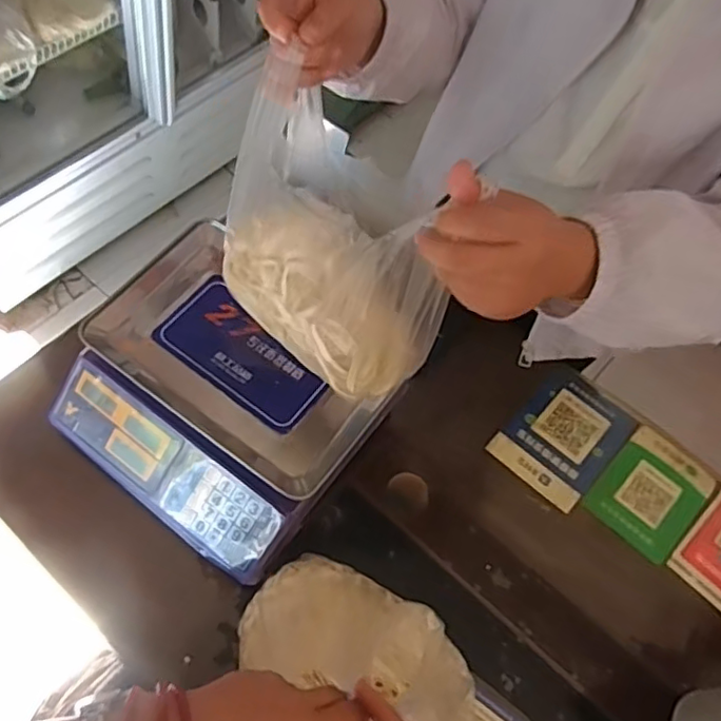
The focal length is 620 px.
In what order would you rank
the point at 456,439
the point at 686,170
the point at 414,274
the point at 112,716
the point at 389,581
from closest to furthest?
1. the point at 112,716
2. the point at 414,274
3. the point at 686,170
4. the point at 389,581
5. the point at 456,439

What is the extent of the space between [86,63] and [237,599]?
1.363 m

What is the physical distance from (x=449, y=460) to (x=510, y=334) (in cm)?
19.0

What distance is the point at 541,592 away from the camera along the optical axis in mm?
769

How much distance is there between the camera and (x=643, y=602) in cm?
78.0

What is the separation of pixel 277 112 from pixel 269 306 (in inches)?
6.05

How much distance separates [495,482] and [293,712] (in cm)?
50.0

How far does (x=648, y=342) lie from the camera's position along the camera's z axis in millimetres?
522

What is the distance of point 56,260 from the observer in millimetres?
1583

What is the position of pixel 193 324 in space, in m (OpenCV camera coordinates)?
(-0.203, -0.040, 0.721)

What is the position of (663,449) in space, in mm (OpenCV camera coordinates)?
(383, 125, 897)

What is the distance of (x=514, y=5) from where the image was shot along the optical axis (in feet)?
2.208

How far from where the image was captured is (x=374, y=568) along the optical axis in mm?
734

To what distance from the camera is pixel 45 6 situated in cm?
129.4

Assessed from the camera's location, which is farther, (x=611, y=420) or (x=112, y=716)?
(x=611, y=420)

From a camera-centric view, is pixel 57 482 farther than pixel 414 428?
No

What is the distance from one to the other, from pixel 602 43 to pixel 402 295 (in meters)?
0.342

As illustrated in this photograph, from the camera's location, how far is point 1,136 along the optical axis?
4.610ft

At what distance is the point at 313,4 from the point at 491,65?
27.9 centimetres

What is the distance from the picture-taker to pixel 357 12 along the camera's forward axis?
1.658ft

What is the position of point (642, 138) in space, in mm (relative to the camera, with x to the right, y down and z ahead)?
(236, -188, 624)

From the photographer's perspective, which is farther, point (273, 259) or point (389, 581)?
point (389, 581)

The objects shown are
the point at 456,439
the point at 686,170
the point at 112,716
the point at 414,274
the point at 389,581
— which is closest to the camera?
the point at 112,716
